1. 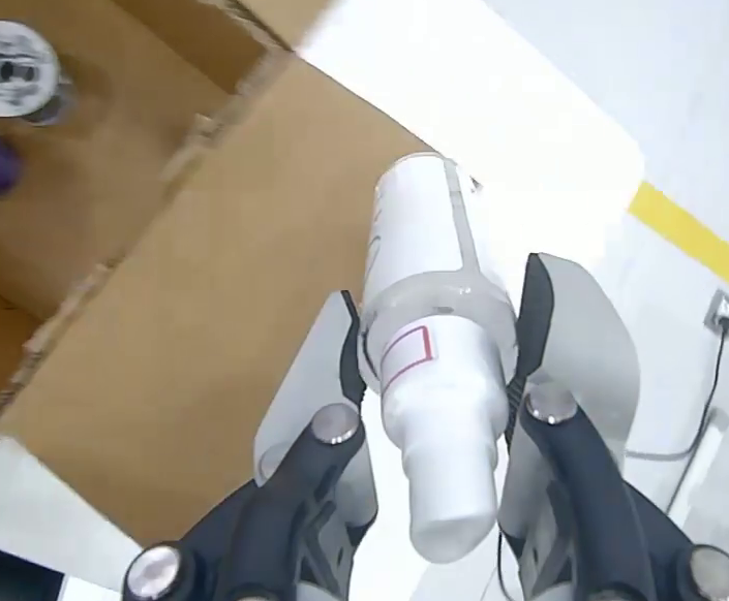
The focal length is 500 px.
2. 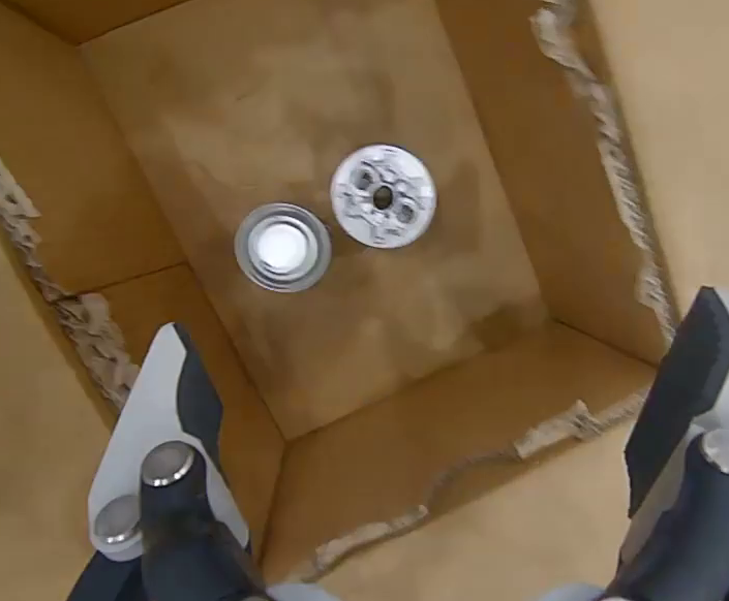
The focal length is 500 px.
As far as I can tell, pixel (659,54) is 7in from the camera.
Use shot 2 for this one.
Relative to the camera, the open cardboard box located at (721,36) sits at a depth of 7in.
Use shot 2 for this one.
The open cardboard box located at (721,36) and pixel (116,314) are 11in apart.
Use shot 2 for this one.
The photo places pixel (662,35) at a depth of 7in.
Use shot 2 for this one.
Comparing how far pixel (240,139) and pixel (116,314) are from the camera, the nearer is pixel (116,314).
